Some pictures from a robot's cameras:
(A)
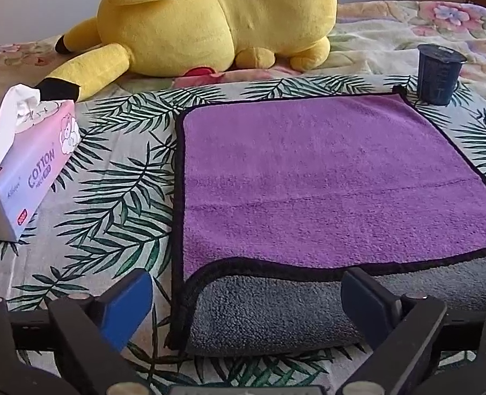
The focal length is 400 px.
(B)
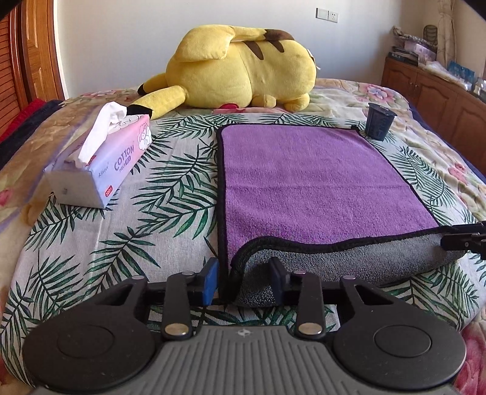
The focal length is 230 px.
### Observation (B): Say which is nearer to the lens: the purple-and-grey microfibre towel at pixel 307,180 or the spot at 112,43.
the purple-and-grey microfibre towel at pixel 307,180

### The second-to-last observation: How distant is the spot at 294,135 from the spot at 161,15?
282 millimetres

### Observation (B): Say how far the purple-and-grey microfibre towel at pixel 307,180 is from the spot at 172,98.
347 millimetres

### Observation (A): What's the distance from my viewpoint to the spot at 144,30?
519 millimetres

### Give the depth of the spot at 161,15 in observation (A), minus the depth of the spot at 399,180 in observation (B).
227 millimetres

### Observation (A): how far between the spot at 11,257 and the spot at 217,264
180 millimetres

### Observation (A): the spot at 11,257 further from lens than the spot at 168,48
no

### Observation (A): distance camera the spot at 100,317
100 millimetres

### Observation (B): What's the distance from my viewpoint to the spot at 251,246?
150 millimetres

